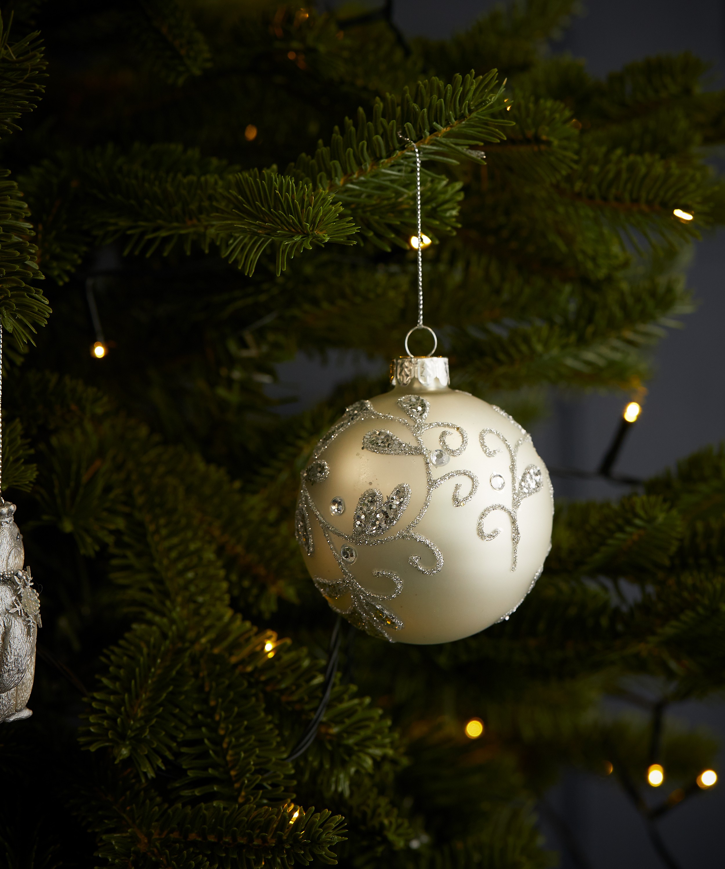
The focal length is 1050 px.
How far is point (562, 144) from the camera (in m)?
0.341
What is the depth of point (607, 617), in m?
0.409
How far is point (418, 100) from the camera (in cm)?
31.1
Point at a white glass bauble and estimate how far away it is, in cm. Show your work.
Pixel: (426, 510)
Endpoints: (423, 643), (428, 359)
Size in pixels = sqrt((428 - 423)^2 + (643 - 359)^2) = 284 px
True size ≈ 8.8 cm
Distance from the camera = focal length * true size / size in pixels = 1050 * 8.8 / 284 = 32.5 cm
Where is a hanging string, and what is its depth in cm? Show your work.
Pixel: (419, 251)
Endpoints: (413, 142), (429, 355)
Size in pixels = sqrt((429 - 413)^2 + (355 - 142)^2) = 214 px
True size ≈ 6.7 cm
Distance from the camera = focal length * true size / size in pixels = 1050 * 6.7 / 214 = 32.9 cm
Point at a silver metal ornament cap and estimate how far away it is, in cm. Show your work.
Pixel: (420, 372)
Endpoints: (390, 371), (449, 374)
Size in pixels = sqrt((449 - 390)^2 + (374 - 371)^2) = 59 px
True size ≈ 2.0 cm
Distance from the camera = focal length * true size / size in pixels = 1050 * 2.0 / 59 = 35.6 cm
